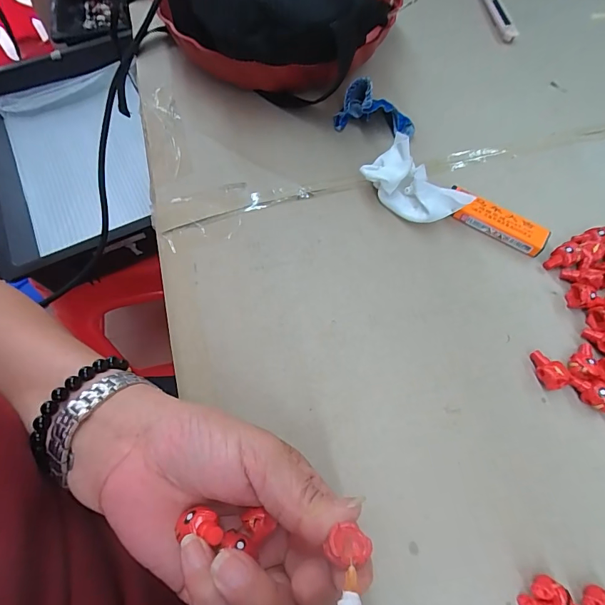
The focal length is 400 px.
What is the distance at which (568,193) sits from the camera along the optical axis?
1.107 ft

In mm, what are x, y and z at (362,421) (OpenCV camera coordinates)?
(38, 75, 251)

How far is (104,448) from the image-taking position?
191 millimetres

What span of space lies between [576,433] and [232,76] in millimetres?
397

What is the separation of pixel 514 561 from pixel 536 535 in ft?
0.064

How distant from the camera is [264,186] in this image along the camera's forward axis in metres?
0.331

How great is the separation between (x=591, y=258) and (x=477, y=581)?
0.231m

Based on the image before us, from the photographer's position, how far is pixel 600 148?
0.354m

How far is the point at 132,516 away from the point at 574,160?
0.419m

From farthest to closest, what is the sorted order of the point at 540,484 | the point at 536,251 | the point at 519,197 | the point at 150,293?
the point at 150,293 → the point at 519,197 → the point at 536,251 → the point at 540,484

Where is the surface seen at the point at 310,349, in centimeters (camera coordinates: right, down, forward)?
(0.6, 3.2, 27.1)

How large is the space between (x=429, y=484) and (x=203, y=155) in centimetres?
31.5

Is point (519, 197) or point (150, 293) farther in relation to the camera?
point (150, 293)

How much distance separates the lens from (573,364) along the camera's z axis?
0.845 feet

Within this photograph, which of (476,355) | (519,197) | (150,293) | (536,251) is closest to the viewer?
(476,355)

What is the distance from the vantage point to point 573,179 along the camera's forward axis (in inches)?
13.46

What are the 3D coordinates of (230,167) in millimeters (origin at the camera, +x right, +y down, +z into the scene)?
(-63, -117, 345)

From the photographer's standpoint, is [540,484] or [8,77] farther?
[8,77]

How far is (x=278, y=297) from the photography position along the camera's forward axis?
0.943 feet

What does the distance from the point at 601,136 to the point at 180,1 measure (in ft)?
1.319

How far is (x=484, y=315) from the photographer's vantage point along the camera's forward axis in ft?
0.917

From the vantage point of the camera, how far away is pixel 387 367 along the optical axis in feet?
0.875

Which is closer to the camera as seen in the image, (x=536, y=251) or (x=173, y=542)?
(x=173, y=542)
